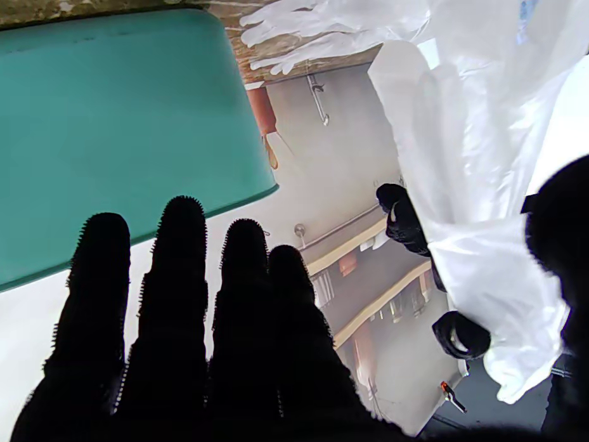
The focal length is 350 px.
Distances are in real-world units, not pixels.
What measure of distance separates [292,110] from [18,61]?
670 mm

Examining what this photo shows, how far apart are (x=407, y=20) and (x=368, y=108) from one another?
0.677m

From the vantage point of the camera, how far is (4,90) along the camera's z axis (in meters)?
0.177

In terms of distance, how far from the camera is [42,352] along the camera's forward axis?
0.505m

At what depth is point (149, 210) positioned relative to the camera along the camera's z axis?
0.217m

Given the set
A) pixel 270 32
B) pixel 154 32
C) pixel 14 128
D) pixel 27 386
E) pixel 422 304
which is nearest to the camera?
pixel 14 128

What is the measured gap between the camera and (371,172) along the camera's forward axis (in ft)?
3.243

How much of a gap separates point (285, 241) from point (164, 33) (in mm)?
593

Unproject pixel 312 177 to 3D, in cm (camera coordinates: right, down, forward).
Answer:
(4.0, -10.3, 84.5)

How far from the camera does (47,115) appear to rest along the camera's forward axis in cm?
18.8

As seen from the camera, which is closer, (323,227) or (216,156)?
(216,156)

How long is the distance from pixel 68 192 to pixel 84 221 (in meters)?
0.020

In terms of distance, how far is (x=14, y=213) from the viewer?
0.181 meters

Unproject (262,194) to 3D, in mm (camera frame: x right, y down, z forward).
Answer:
(-25, -21, 266)

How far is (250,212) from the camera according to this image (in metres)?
0.730

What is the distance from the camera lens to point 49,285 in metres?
0.509

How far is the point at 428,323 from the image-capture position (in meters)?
1.198

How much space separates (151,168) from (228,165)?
5.6 centimetres

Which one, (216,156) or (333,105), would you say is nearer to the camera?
(216,156)

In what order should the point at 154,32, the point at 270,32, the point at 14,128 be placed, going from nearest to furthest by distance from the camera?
the point at 14,128, the point at 154,32, the point at 270,32

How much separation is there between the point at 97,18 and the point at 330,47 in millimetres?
333

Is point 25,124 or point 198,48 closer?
point 25,124

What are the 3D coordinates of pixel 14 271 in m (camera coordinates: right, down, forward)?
(-0.165, 0.030, 0.181)
